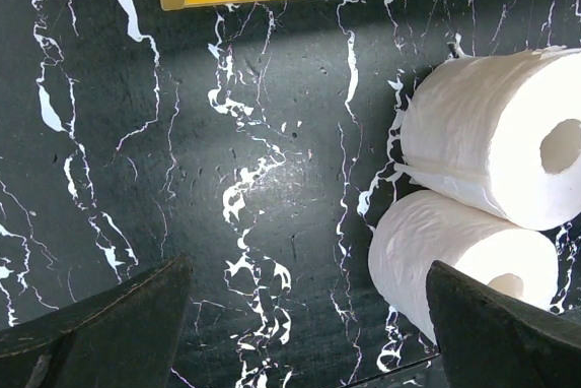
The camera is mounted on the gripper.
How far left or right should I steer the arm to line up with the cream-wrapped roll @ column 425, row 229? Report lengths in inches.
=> right 3.3 in
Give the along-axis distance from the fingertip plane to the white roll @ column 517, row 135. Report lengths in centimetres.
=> 10.2 cm
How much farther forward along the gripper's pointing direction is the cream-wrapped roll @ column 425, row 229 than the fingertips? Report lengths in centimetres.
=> 10.0 cm
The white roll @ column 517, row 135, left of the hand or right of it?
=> right
